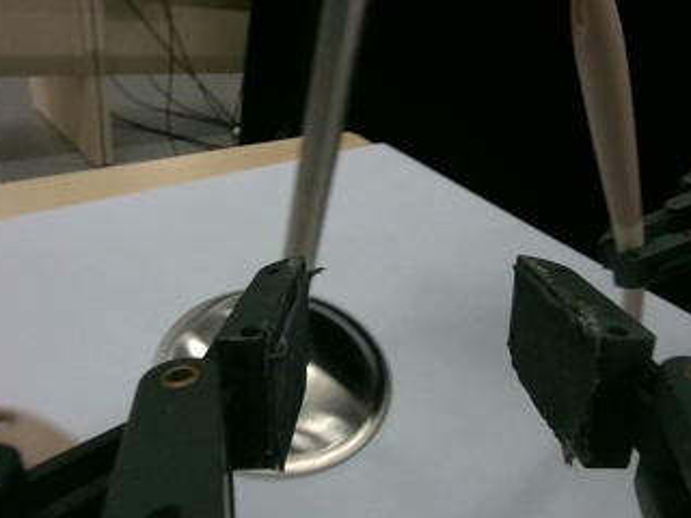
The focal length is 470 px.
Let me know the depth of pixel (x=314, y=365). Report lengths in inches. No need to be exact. Depth: 12 in.
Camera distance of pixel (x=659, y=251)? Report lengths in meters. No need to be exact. The depth is 0.23 m.
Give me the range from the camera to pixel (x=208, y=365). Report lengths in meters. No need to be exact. It's about 0.07 m away.
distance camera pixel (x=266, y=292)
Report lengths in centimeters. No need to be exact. I'd estimate 9 cm.
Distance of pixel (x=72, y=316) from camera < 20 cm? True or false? false
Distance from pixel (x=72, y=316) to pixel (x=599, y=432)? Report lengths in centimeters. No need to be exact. It's about 31 cm.
